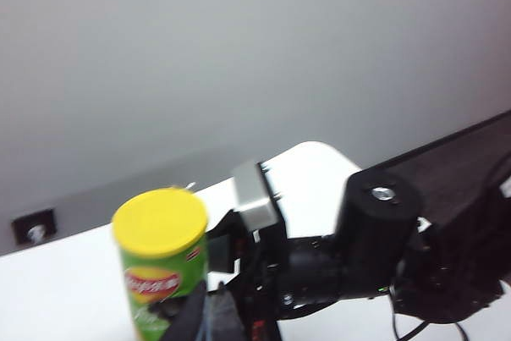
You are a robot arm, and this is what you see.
> how far from the yellow lid are the gripper tips right now
Use cm.
20.2 cm.
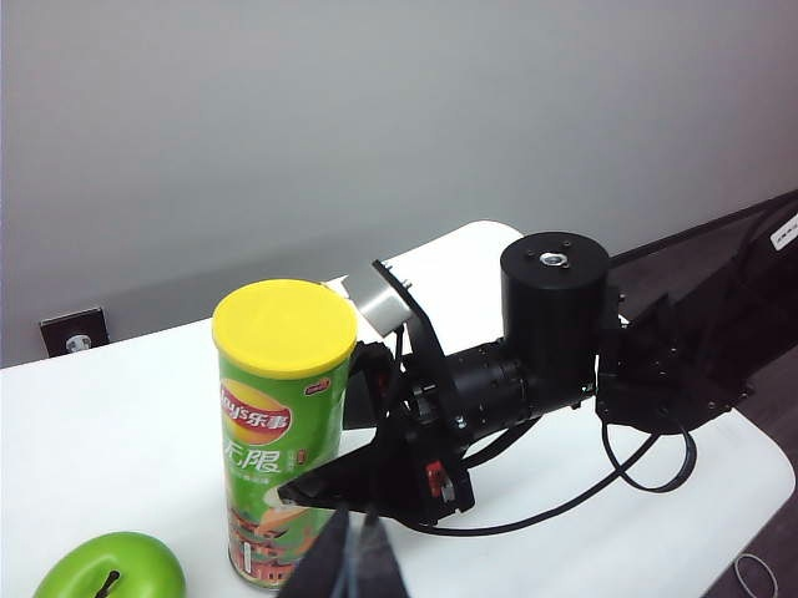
> how far from the yellow lid are the gripper tips right now
Use cm.
19.2 cm.
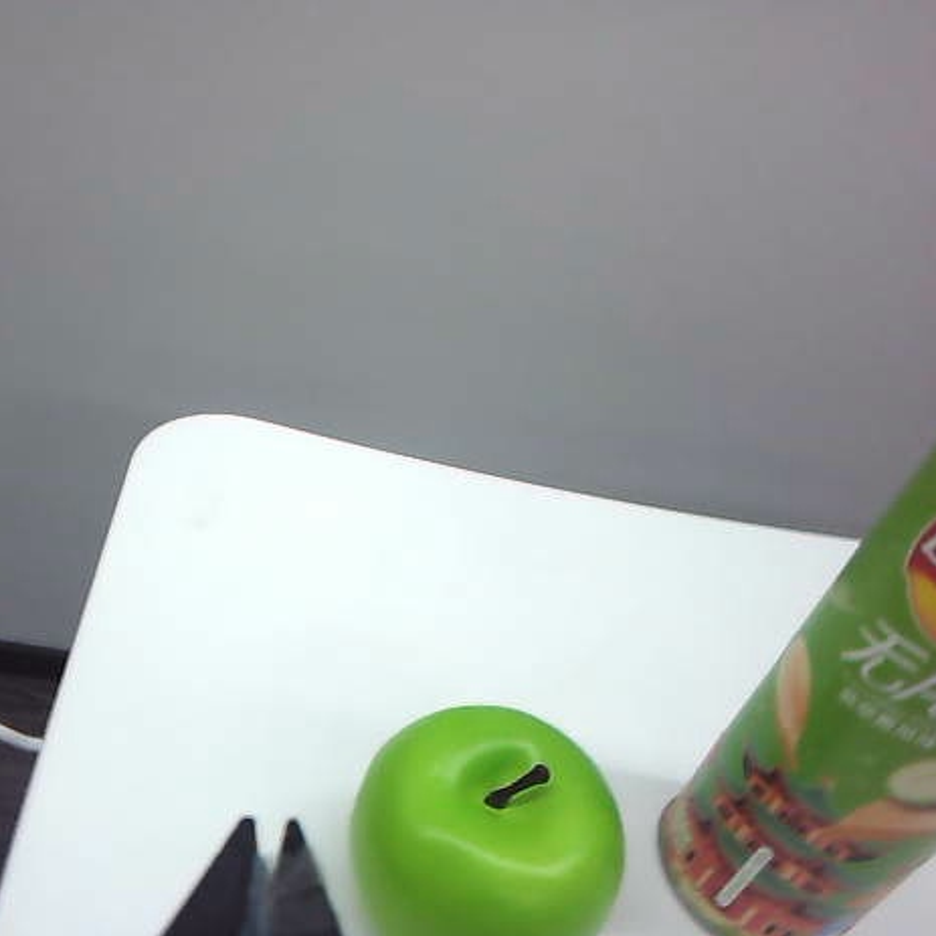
> how far from the can are the gripper tips right now
Use cm.
21.6 cm.
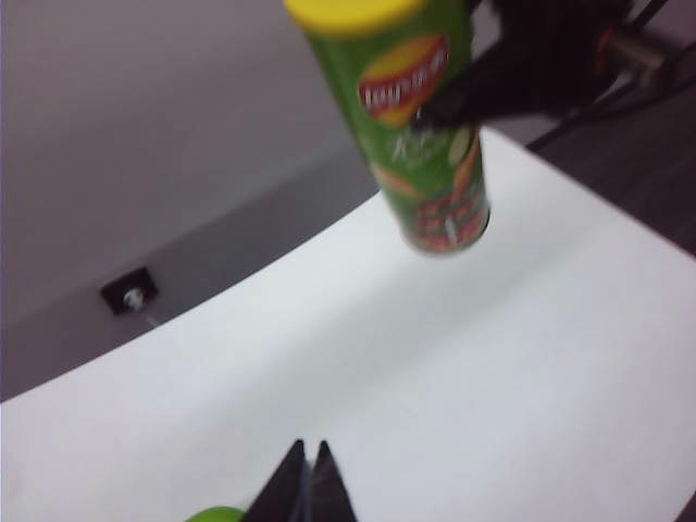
> how far from the yellow lid are the gripper tips right now
Use cm.
16.4 cm.
